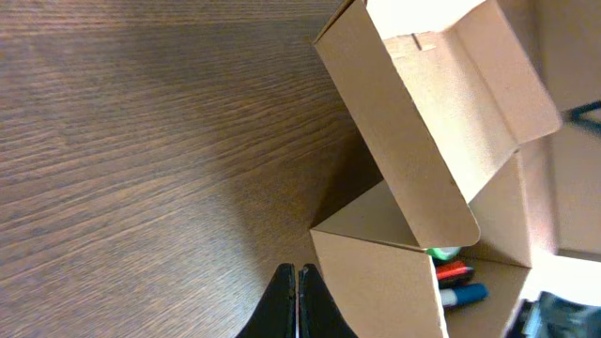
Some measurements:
is the surface at x=459, y=310 nearer to camera compared to the surface at x=283, y=193
Write 1 for yes and 0 for no.
Answer: 0
If I'm looking through this camera, how far away is the surface at x=134, y=265? Answer in cm.
Answer: Seen from the camera, the surface at x=134, y=265 lies at a depth of 16.7 cm.
From where this photo was taken, how far away is the surface at x=498, y=62? Answer in cm.
Answer: The surface at x=498, y=62 lies at roughly 27.4 cm from the camera.
Depth estimate for the surface at x=428, y=246, please. Answer in cm.
Answer: Relative to the camera, the surface at x=428, y=246 sits at a depth of 16.9 cm.
If I'm looking through this camera, how far away is the surface at x=39, y=192? Answer in cm.
Answer: The image puts the surface at x=39, y=192 at a depth of 14.2 cm.
Based on this photo, what's the distance between the surface at x=39, y=192 and the surface at x=134, y=265? Answer in cm.
Answer: Taking depth into account, the surface at x=39, y=192 and the surface at x=134, y=265 are 5.8 cm apart.
What is the distance between the camera and the surface at x=104, y=133? Answer in cm.
Answer: The image puts the surface at x=104, y=133 at a depth of 15.9 cm.
